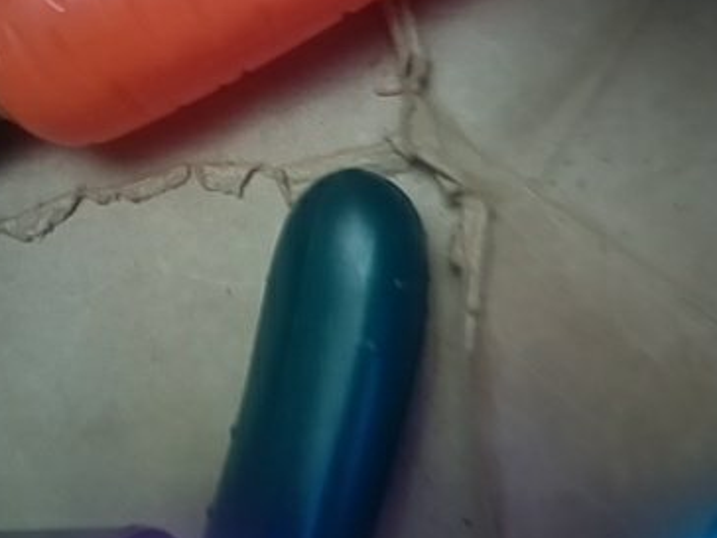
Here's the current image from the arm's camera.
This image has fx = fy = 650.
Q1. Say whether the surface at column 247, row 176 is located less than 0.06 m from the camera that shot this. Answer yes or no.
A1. No.

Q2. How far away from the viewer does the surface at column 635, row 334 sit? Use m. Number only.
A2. 0.101

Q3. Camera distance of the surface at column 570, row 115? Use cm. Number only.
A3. 10.6

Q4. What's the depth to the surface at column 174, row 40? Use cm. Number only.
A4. 9.0

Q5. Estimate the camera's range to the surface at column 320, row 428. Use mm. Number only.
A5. 88

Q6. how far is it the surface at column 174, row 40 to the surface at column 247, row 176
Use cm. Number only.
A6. 2.6

